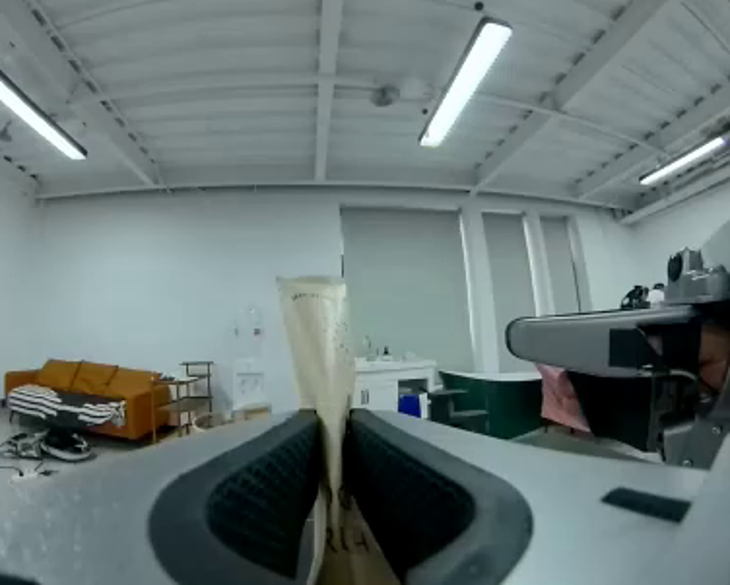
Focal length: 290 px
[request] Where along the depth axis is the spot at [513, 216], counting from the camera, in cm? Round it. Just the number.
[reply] 382
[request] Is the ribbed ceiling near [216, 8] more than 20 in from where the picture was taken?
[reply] yes
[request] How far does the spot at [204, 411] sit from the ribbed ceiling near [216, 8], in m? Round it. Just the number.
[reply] 3.37
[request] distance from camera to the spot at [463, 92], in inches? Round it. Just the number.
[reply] 68
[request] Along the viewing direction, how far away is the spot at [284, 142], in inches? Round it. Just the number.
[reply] 103
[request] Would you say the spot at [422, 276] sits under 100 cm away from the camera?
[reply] no
